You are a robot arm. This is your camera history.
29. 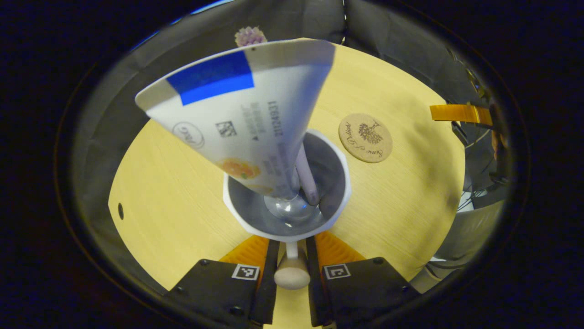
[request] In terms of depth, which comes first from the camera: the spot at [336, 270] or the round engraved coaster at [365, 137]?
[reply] the spot at [336, 270]
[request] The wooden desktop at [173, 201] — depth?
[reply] 20.4 cm
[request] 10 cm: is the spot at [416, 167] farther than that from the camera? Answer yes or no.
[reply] yes
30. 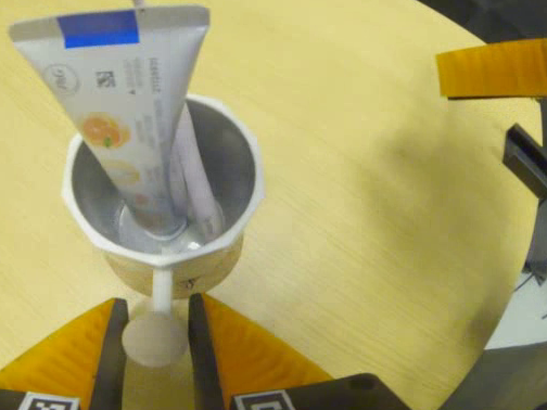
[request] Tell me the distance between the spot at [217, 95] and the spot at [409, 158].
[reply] 17.1 cm
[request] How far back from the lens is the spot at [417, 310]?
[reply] 23.4 cm
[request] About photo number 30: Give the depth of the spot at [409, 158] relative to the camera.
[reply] 27.8 cm
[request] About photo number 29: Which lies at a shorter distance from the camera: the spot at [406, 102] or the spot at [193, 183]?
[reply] the spot at [193, 183]
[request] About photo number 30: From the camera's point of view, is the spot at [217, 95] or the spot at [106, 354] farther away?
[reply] the spot at [217, 95]
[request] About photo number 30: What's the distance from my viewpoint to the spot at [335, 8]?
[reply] 33.8 cm
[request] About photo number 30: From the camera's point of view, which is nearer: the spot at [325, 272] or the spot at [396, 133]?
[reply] the spot at [325, 272]
